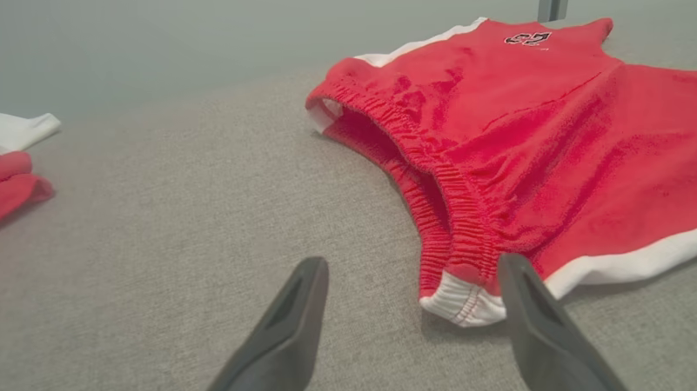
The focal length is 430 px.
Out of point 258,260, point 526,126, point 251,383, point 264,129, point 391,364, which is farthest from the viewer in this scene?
point 264,129

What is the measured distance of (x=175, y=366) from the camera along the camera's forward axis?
16.9 cm

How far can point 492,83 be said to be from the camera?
0.987 feet

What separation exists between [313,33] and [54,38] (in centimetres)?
33.3

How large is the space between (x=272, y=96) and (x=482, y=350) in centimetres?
27.5

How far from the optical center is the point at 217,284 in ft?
0.65

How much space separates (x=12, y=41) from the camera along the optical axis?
61.5 cm

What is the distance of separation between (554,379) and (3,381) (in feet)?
0.68

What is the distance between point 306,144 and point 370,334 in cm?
14.7

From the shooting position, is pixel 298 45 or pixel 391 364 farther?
pixel 298 45

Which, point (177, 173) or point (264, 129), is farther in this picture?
point (264, 129)

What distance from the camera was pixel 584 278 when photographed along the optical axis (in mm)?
153

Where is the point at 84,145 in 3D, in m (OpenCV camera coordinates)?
(-0.189, -0.035, 0.345)

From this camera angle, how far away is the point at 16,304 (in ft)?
0.69

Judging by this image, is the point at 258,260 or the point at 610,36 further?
the point at 610,36

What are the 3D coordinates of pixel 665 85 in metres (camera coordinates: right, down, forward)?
(0.216, -0.078, 0.270)

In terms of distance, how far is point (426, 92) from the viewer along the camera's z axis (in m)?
0.27

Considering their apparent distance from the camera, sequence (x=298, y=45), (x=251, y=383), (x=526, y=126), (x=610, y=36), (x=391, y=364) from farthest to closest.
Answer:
(x=298, y=45) > (x=610, y=36) > (x=526, y=126) > (x=391, y=364) > (x=251, y=383)

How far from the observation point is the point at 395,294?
0.578ft

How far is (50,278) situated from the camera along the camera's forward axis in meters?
0.22

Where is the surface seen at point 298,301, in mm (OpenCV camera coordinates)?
(-10, 21, 88)

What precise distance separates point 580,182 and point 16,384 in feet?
0.82

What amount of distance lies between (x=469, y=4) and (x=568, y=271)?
0.67 m
